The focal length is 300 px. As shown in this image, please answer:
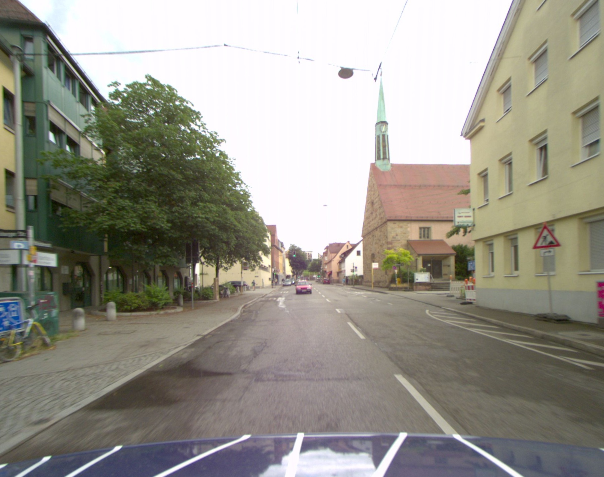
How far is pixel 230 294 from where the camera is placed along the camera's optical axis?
27.1 m

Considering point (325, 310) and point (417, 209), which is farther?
point (417, 209)

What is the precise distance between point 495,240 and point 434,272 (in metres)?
27.6

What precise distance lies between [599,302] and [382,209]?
3583cm

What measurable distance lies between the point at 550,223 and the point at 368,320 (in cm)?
667

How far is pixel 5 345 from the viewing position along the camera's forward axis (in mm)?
6078

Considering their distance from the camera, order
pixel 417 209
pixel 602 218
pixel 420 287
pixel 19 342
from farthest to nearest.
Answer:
pixel 417 209 > pixel 420 287 > pixel 602 218 > pixel 19 342

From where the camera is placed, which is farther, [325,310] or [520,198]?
[325,310]

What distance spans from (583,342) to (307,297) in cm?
2082

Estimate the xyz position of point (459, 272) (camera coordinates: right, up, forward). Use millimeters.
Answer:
(19767, -4432, 38057)

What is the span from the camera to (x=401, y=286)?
3256 centimetres

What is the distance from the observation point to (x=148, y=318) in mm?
12909

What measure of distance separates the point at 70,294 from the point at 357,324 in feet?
47.1

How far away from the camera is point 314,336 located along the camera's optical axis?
857 cm

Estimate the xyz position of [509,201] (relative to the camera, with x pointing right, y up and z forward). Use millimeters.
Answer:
(7777, 1318, 11732)

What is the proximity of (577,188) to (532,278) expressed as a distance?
3153 millimetres

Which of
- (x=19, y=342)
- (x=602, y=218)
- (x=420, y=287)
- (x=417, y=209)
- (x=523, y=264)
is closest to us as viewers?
(x=19, y=342)

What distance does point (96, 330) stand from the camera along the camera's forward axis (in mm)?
10094

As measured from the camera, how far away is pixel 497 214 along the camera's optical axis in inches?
486

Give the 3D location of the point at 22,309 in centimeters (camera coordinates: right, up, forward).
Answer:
(-646, -166, 684)

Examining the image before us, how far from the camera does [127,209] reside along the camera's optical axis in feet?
43.9

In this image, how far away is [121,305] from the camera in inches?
513

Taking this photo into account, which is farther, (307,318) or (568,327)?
(307,318)
